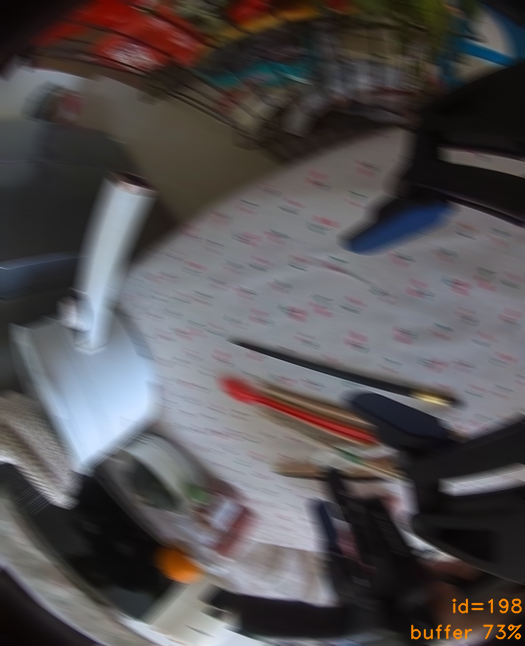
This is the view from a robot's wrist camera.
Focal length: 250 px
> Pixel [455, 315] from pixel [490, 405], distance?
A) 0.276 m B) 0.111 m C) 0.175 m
B)
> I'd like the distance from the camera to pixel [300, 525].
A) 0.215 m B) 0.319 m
B)
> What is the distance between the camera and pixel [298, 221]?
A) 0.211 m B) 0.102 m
A)
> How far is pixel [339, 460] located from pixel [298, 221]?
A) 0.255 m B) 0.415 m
A)
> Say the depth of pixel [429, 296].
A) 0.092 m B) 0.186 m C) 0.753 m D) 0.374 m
B)
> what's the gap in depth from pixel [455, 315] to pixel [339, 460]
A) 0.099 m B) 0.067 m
B)
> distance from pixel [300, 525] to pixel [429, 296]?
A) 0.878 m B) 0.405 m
B)
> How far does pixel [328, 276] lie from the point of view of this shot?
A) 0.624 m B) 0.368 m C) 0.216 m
C)
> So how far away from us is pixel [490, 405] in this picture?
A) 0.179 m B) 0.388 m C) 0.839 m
A)
